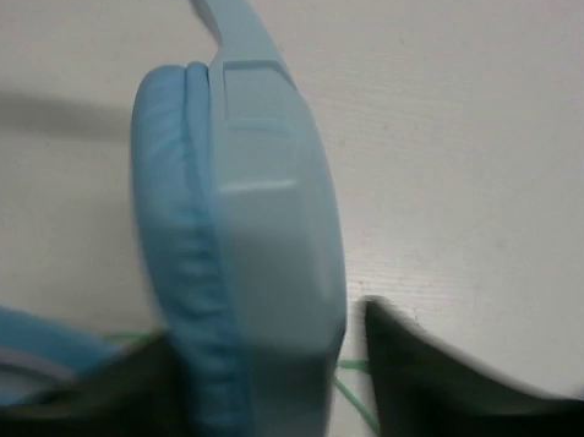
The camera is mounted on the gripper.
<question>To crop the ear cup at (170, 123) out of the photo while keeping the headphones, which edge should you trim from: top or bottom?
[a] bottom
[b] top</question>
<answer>[b] top</answer>
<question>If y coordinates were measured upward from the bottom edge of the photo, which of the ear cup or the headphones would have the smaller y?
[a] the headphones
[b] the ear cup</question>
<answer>[a] the headphones</answer>
